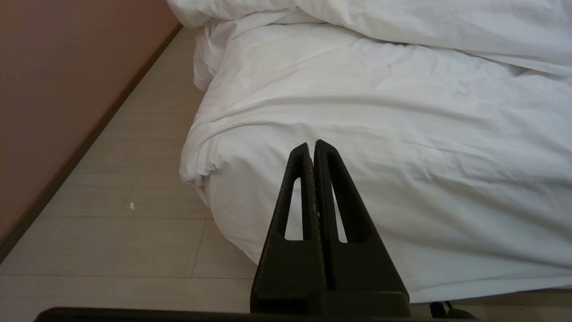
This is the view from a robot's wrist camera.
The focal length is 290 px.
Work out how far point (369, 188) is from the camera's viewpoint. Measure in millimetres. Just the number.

387

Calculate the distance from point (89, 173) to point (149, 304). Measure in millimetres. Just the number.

604

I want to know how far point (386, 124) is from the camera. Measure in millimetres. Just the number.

381

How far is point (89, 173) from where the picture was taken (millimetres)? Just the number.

1115

